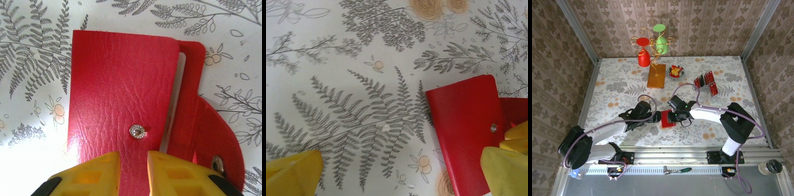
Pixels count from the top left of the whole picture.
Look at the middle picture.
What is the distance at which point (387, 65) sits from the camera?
0.150 metres

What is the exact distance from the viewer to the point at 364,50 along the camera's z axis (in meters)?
0.145

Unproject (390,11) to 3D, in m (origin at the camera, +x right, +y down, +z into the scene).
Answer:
(-0.008, -0.086, 0.158)

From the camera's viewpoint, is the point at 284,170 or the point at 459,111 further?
the point at 459,111

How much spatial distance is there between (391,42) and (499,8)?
6.36 inches

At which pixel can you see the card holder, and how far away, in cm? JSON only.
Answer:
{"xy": [466, 126], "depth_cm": 15.2}

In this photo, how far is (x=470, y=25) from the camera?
18.8 cm

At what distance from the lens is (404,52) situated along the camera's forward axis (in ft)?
0.516

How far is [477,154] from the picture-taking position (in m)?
0.152

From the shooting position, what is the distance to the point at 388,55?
15.2 cm

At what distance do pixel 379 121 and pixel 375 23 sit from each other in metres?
0.093

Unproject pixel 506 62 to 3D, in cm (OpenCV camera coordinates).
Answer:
(13.6, -4.6, 20.0)

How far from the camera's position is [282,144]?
118mm

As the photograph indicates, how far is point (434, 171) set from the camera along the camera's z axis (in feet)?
0.501

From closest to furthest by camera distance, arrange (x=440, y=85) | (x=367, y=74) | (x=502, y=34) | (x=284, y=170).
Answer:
(x=284, y=170) → (x=367, y=74) → (x=440, y=85) → (x=502, y=34)

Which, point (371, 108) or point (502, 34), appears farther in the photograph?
point (502, 34)

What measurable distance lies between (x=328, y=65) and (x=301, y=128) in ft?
0.182

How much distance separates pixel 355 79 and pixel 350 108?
25 millimetres
